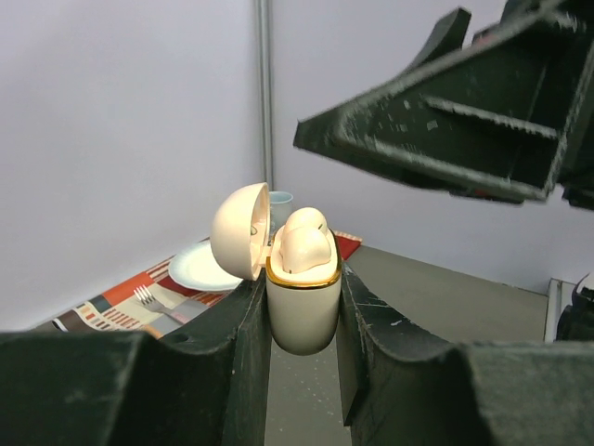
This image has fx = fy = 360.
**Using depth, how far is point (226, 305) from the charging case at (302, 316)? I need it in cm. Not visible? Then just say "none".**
2.2

